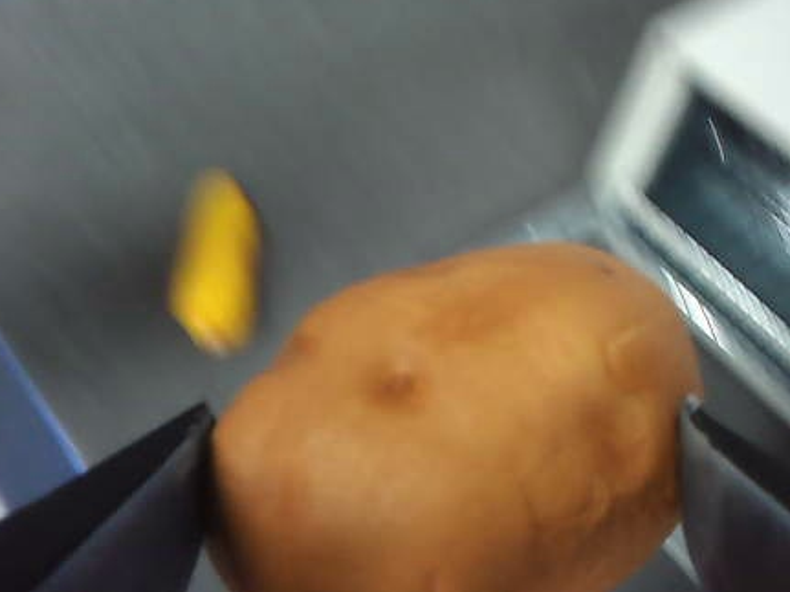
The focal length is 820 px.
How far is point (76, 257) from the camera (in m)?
0.60
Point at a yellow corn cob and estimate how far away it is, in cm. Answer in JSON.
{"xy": [213, 277], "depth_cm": 56.4}
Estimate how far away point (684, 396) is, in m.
0.13
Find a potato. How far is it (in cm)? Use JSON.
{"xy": [446, 464], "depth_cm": 10.3}
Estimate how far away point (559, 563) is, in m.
0.11
